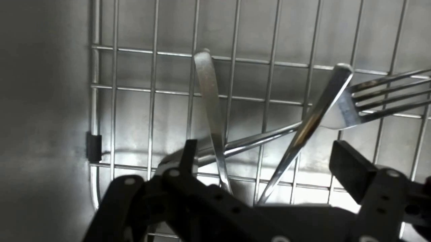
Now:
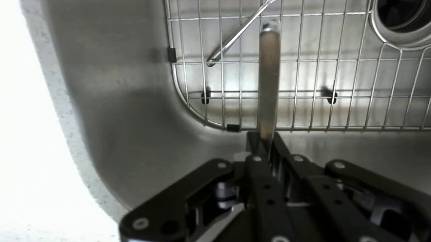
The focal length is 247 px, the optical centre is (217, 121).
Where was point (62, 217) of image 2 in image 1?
out of view
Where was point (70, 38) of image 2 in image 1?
out of view
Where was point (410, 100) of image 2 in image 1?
out of view
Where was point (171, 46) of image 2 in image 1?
[94, 132]
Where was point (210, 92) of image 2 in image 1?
hidden
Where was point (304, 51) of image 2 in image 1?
hidden
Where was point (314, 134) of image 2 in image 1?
out of view
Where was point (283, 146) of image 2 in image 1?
on the gripper
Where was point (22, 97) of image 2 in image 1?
out of view
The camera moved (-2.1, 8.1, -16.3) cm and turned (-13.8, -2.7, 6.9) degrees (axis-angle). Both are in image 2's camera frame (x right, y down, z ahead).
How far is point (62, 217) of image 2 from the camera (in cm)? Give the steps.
Same point in image 1: out of view, so can't triangulate
Estimated depth: about 19.9 cm
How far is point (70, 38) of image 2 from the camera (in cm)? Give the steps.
Same point in image 1: out of view, so can't triangulate
Estimated depth: about 17.4 cm
